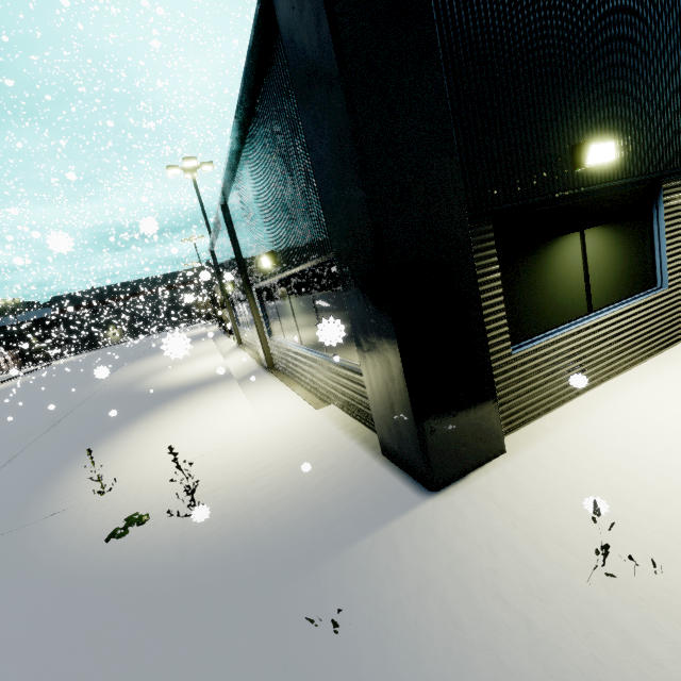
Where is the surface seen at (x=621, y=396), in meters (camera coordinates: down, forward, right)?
(0.66, 4.00, 3.31)

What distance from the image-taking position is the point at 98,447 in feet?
22.6

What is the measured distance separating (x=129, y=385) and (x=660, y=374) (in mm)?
15305

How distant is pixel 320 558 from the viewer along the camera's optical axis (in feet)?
9.05

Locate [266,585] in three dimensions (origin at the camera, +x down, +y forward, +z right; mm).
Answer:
(1888, 2621, -569)

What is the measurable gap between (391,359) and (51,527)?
4741 millimetres

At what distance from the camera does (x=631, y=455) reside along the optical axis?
3025 mm

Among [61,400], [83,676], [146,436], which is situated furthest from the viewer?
[61,400]

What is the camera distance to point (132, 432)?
7.28 metres

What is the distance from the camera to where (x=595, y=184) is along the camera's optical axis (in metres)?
4.03

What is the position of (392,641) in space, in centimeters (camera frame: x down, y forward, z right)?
(178, 202, 31)

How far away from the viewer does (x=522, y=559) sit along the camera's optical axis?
2324mm

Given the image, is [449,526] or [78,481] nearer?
[449,526]

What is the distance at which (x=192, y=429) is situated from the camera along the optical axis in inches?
259

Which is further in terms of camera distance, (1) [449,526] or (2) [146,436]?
(2) [146,436]

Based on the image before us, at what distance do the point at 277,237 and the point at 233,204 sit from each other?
3.68 meters

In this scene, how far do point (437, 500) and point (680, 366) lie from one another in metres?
3.88

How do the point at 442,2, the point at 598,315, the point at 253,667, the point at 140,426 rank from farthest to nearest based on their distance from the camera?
the point at 140,426 > the point at 598,315 > the point at 442,2 > the point at 253,667

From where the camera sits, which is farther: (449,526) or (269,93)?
(269,93)

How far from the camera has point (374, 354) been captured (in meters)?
3.44

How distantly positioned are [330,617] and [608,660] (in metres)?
1.53

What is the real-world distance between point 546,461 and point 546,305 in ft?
6.01

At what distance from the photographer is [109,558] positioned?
134 inches
